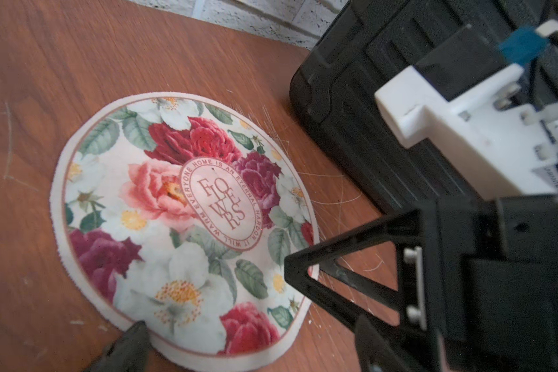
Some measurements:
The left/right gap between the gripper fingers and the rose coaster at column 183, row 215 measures 4.2 cm left.
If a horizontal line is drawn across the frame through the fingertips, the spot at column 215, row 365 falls below it.
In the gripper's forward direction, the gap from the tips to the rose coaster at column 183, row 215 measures 5.2 cm.
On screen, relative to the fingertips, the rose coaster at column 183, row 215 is higher.
